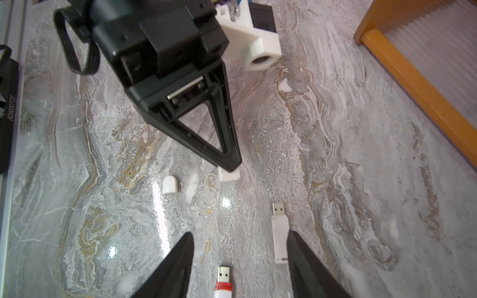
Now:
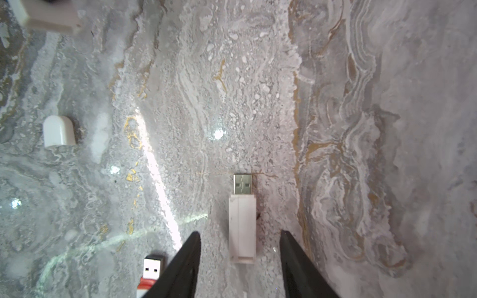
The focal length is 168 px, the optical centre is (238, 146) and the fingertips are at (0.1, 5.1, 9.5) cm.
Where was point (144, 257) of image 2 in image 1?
[218, 267]
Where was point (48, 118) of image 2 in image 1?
[166, 177]
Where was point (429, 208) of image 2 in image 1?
[394, 218]
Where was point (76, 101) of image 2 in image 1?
[179, 168]
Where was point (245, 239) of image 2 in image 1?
[280, 246]
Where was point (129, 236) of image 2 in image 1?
[206, 252]
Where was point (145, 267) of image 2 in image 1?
[219, 273]
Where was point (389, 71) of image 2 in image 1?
[347, 142]
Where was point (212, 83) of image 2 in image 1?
[255, 154]
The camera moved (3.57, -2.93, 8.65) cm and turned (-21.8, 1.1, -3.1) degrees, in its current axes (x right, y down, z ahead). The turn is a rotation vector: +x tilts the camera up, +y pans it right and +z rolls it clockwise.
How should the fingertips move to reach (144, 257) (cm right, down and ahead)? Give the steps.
In image 1: (218, 267)
Lens distortion: small
Without the rotation = (218, 267) rotated by (21.8, -1.1, 3.1) degrees = (214, 187)
Parallax in x = 214 − 144 = 70 px
Pixels from centre = 214 − 238 = -24 px
Depth = (focal length × move right − pixels from centre × move ahead) / parallax = (168 × 3.57 − (-24) × 8.65) / 70 = (599.76 − (-207.6)) / 70 = 807.36 / 70 = 11.5 cm
Right of the camera ≈ -6.4 cm
Down from the camera ≈ 7.1 cm
Offset = (right, down, depth) − fingertips = (-6.4, 7.1, 11.5) − (0.1, 5.1, 9.5) = (-6.5, 2.0, 2.0) cm
Between the fingers? no
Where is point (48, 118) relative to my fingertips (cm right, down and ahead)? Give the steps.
In image 1: (166, 177)
Lens distortion: small
Without the rotation = (166, 177) rotated by (21.8, -1.1, 3.1) degrees = (162, 108)
Parallax in x = 162 − 48 = 114 px
Pixels from centre = 162 − 238 = -76 px
Depth = (focal length × move right − pixels from centre × move ahead) / parallax = (168 × 3.57 − (-76) × 8.65) / 114 = (599.76 − (-657.4)) / 114 = 1257.16 / 114 = 11.0 cm
Right of the camera ≈ -12.6 cm
Down from the camera ≈ -1.7 cm
Offset = (right, down, depth) − fingertips = (-12.6, -1.7, 11.0) − (0.1, 5.1, 9.5) = (-12.7, -6.8, 1.5) cm
Between the fingers? no
